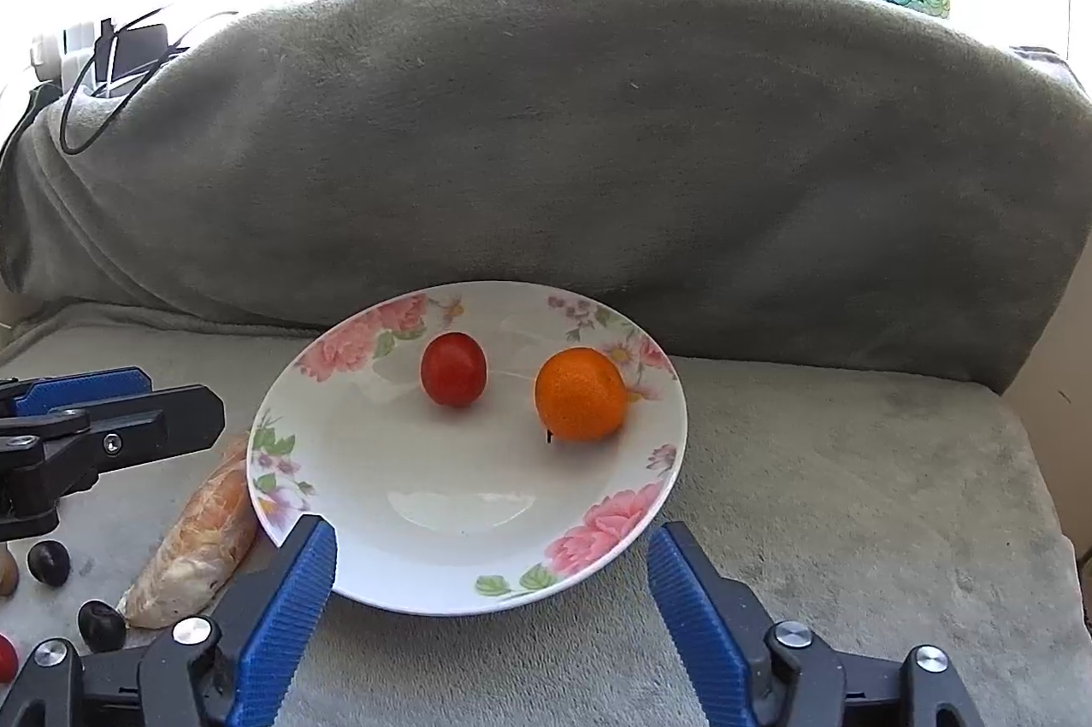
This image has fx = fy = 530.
[request] Estimate the tangerine seen at (581, 392)'s real width, not how big it looks in the image. Use centimeters. Just the number.
[reply] 3.7
[request] How far is the red tomato seen at (452, 361) away from the tangerine seen at (581, 392) (centimeters)? Just the number.
[reply] 6.1
[request] I'm about to grab the red tomato seen at (452, 361). How wide is it (centimeters)? Just the number.
[reply] 3.0
[request] Along the viewing direction, how far away is the grey blanket seen at (776, 168) (centimeters)? Just the number.
[reply] 18.4
